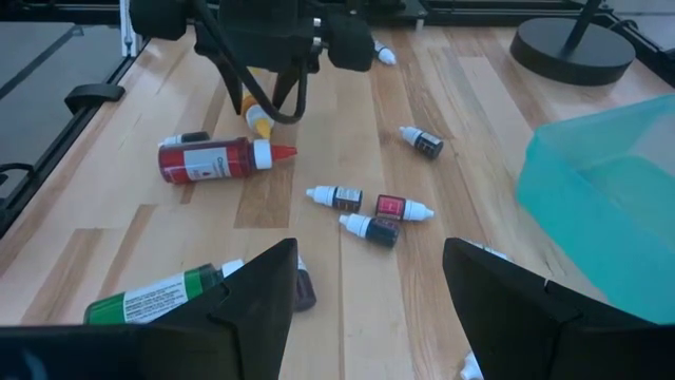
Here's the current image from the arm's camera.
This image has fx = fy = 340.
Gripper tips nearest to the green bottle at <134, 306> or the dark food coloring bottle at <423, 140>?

The green bottle.

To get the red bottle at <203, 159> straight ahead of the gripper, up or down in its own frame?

Down.

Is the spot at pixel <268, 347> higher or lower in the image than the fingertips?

Lower.

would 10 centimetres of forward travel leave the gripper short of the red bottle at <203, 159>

Yep.

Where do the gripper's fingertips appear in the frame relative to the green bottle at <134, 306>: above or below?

Above.

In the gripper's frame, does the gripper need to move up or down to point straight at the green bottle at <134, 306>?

Down.

